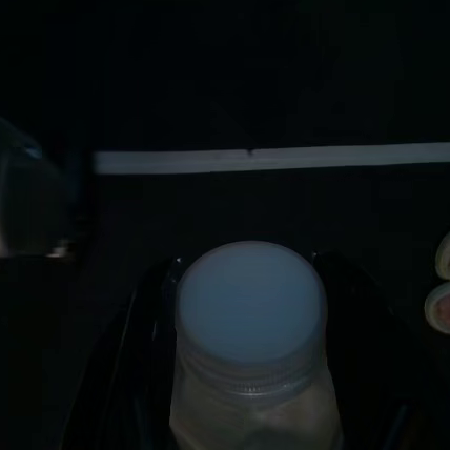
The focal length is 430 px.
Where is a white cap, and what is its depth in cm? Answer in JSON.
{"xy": [251, 314], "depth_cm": 8.1}
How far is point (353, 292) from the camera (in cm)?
8.4
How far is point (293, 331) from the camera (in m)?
0.079
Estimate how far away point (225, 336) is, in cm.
7.8
